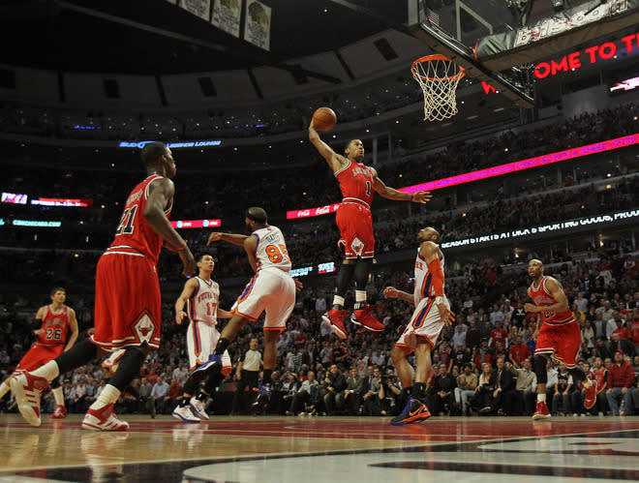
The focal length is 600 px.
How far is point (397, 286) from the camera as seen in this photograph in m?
23.6

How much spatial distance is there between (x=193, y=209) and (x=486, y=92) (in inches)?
716

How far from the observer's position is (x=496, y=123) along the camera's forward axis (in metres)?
31.5

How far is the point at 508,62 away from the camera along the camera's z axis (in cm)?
856

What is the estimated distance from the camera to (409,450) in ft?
8.48

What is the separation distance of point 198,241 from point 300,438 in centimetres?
3263

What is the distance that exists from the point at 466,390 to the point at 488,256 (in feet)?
57.7

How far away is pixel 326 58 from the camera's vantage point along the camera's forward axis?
29.9 metres

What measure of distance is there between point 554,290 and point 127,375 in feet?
17.4

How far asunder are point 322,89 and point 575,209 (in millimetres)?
14195

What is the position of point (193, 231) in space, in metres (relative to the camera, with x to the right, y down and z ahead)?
(-7.57, -0.58, 36.16)

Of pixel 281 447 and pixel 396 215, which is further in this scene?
pixel 396 215

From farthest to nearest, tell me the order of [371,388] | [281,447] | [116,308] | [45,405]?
[45,405] → [371,388] → [116,308] → [281,447]

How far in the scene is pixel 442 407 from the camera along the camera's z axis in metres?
11.8

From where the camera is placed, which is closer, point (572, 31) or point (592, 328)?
point (572, 31)

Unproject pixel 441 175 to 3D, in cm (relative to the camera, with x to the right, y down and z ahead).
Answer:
(604, -325, 2975)

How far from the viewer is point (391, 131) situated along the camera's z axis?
3322 cm

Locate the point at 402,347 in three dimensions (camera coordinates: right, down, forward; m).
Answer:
(0.84, 1.07, 6.10)

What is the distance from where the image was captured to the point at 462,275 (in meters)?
23.6

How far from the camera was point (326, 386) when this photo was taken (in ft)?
43.4

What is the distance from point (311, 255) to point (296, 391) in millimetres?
17229

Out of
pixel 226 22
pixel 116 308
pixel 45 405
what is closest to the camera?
pixel 116 308

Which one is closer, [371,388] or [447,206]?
[371,388]
